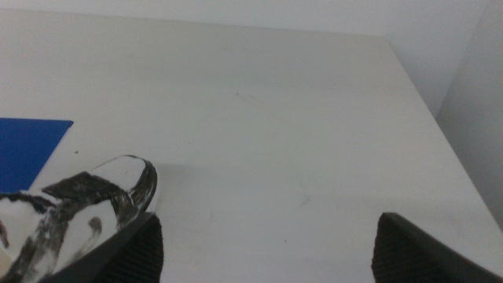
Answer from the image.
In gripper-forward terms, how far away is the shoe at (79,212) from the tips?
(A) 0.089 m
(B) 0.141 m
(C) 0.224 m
A
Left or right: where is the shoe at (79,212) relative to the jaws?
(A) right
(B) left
B
